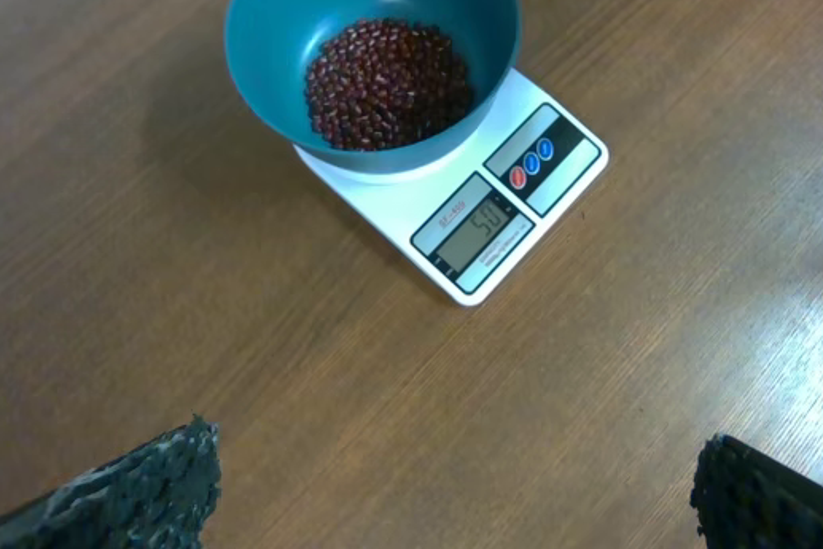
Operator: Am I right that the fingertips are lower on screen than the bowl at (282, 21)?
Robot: Yes.
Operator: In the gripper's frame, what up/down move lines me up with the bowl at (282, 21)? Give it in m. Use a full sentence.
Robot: For the arm to point straight at the bowl at (282, 21), its up/down shift in the gripper frame is 0.074 m up.
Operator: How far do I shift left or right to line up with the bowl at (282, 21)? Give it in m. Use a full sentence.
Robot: The off-center distance of the bowl at (282, 21) from the gripper centerline is 0.118 m left.
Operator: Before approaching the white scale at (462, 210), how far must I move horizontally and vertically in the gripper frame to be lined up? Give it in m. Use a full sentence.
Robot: The alignment correction needed for the white scale at (462, 210) in the gripper's own frame is 0.002 m left and 0.042 m down.
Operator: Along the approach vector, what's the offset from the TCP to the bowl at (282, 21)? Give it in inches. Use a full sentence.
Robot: The fingertips would come level with the bowl at (282, 21) after a forward move of 11.7 in.
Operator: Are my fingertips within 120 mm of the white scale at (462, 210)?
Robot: No
